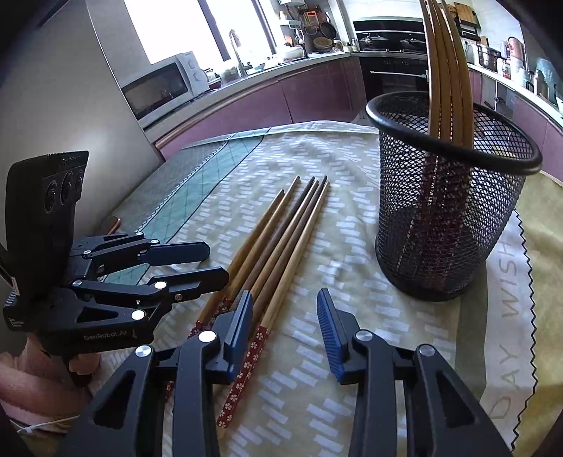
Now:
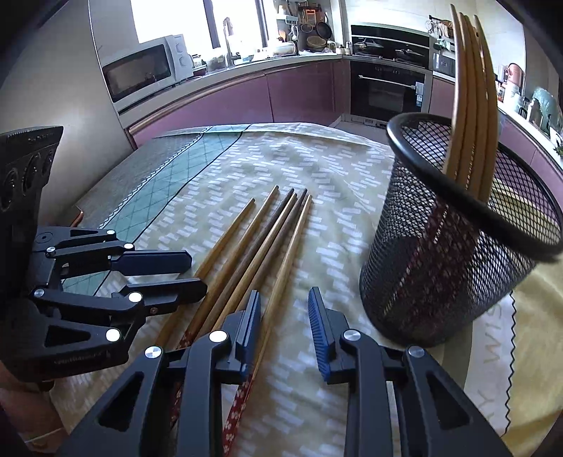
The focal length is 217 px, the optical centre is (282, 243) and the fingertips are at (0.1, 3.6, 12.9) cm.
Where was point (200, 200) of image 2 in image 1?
[232, 196]
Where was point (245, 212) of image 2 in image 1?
[276, 199]
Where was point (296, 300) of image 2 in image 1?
[319, 265]
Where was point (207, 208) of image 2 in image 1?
[238, 201]
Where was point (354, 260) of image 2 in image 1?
[369, 229]
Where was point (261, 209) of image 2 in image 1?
[286, 196]
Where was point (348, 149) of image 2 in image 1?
[360, 139]
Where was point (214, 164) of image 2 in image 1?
[242, 165]
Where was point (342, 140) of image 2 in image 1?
[354, 131]
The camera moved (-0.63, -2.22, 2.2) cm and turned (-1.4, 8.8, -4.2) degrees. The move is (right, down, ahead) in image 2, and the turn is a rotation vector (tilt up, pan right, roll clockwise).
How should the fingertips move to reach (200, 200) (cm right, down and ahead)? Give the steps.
In image 1: (232, 196)
Lens distortion: small
Corrected for the turn = (232, 196) rotated by (1.4, -8.8, 4.2) degrees = (199, 183)
Shift in y = 183 − 200 = -17 px
Pixels from centre = 183 − 243 = -60 px
Depth = (focal length × move down − pixels from centre × move ahead) ÷ shift = (217 × (-2.22) − (-60) × 2.2) ÷ (-17) = (-481.74 − (-132)) ÷ (-17) = -349.74 ÷ (-17) = 20.6 cm
Right of the camera ≈ -8.4 cm
Down from the camera ≈ -4.3 cm
Offset = (right, down, depth) − fingertips = (-8.4, -4.3, 20.6) − (0.1, 3.6, 12.9) = (-8.5, -7.9, 7.7) cm
Between the fingers? no
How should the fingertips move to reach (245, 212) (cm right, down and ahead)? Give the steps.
In image 1: (276, 199)
Lens distortion: small
Corrected for the turn = (276, 199) rotated by (1.4, -8.8, 4.2) degrees = (246, 191)
Shift in y = 191 − 212 = -21 px
Pixels from centre = 191 − 243 = -52 px
Depth = (focal length × move down − pixels from centre × move ahead) ÷ shift = (217 × (-2.22) − (-52) × 2.2) ÷ (-21) = (-481.74 − (-114.4)) ÷ (-21) = -367.34 ÷ (-21) = 17.5 cm
Right of the camera ≈ -3.1 cm
Down from the camera ≈ -2.6 cm
Offset = (right, down, depth) − fingertips = (-3.1, -2.6, 17.5) − (0.1, 3.6, 12.9) = (-3.2, -6.2, 4.6) cm
Between the fingers? no
